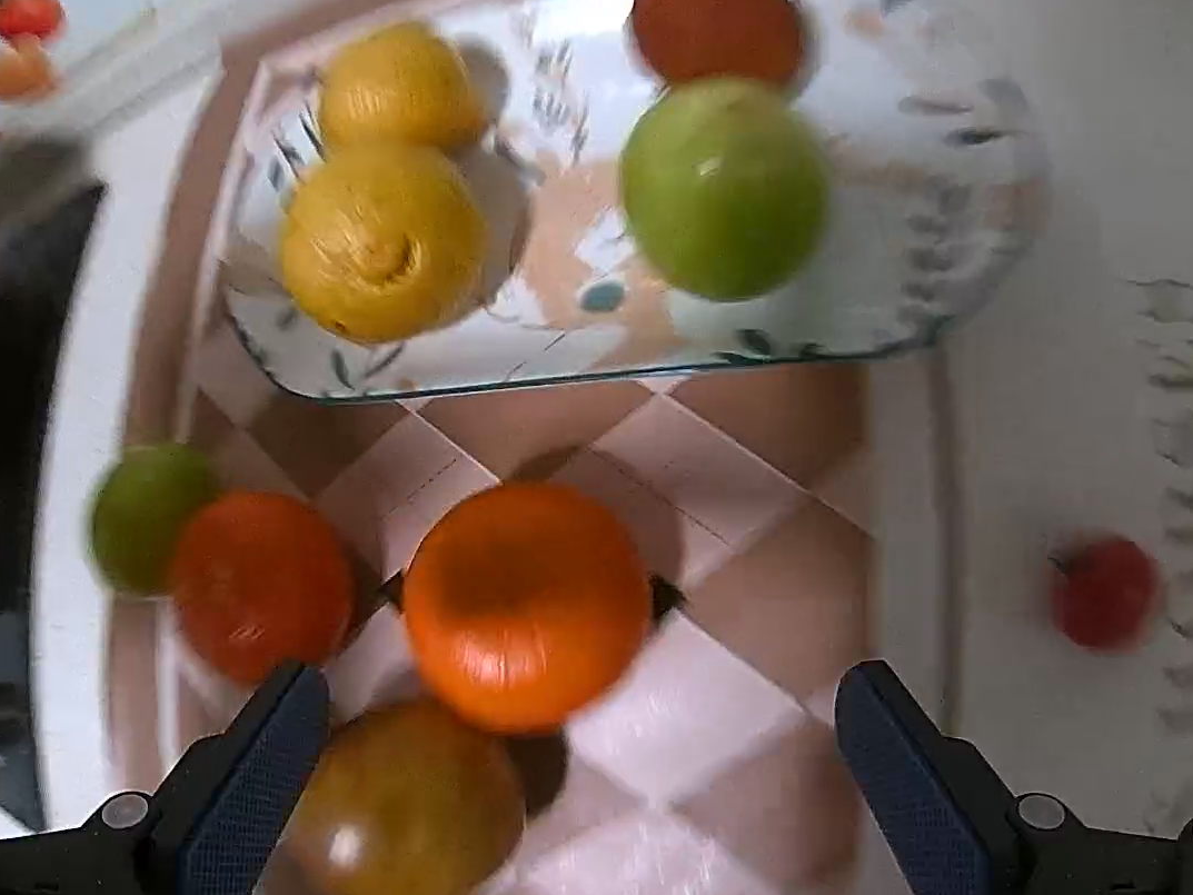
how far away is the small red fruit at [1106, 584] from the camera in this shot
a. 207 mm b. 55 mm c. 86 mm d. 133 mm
d.
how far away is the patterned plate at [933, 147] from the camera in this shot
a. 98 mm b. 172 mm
b.
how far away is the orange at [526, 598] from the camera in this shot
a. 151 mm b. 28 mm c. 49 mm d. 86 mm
a.
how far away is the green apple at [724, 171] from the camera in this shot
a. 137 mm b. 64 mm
a.
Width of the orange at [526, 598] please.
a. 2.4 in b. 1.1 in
a.
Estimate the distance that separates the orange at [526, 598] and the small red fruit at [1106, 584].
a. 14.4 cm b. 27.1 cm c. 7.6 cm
a.
